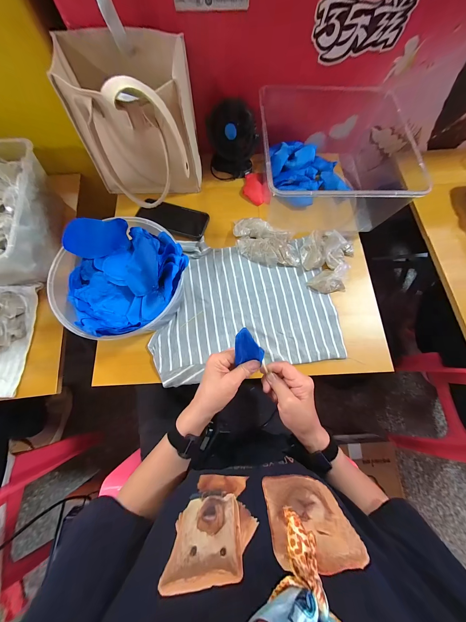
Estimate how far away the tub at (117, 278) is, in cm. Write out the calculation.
Endpoints: (46, 281), (183, 280)
Physical span ≈ 25.5 cm
Apparent span = √((183 − 46)² + (281 − 280)²) = 137 px
Focal length ≈ 210 px
Depth = focal length × physical span / apparent span = 210 × 25.5 / 137 = 39.1 cm
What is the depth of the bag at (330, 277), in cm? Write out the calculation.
Endpoints: (307, 285), (348, 268)
Physical span ≈ 9.6 cm
Apparent span = √((348 − 307)² + (285 − 268)²) = 44 px
Depth = focal length × physical span / apparent span = 210 × 9.6 / 44 = 45.8 cm
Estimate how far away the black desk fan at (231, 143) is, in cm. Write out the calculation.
Endpoints: (227, 97), (237, 178)
Physical span ≈ 19.3 cm
Apparent span = √((237 − 227)² + (178 − 97)²) = 82 px
Depth = focal length × physical span / apparent span = 210 × 19.3 / 82 = 49.4 cm
